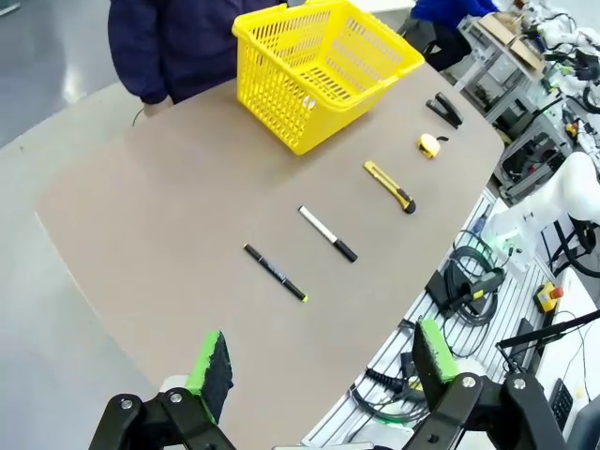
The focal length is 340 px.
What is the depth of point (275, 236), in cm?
57.2
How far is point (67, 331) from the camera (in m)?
1.109
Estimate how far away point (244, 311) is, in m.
0.503
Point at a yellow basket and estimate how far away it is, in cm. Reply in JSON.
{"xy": [317, 61], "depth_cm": 78.8}
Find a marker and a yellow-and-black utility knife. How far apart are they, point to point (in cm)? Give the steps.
Marker: pixel (315, 222), depth ~ 60.4 cm
Yellow-and-black utility knife: pixel (407, 203), depth ~ 68.9 cm
Offset in the image plane ~ 20.3 cm
Depth offset = 68.9 - 60.4 = 8.5 cm
Distance = sqrt(offset in the image plane**2 + depth offset**2) = sqrt(20.3**2 + 8.5**2) = 22.0 cm
